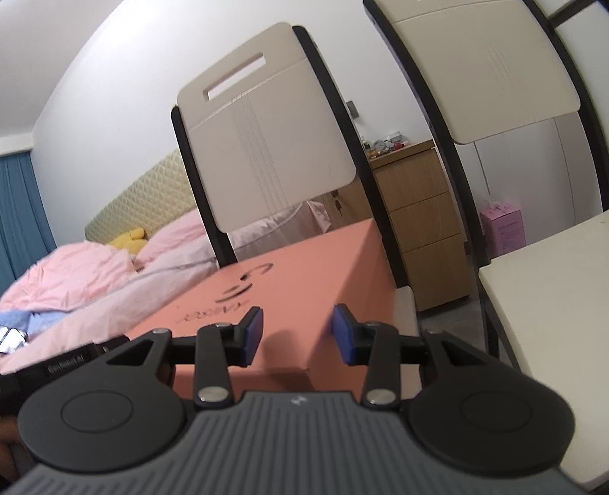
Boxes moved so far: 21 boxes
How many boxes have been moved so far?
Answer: 21 boxes
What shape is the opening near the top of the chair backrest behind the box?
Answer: It is a long, narrow slot, roughly rectangular.
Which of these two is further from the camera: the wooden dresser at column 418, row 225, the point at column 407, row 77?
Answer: wooden dresser at column 418, row 225
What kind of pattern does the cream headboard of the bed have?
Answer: A quilted diamond pattern
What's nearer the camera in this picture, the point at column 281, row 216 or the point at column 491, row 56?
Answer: point at column 491, row 56
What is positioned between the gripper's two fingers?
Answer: An orange-pink box
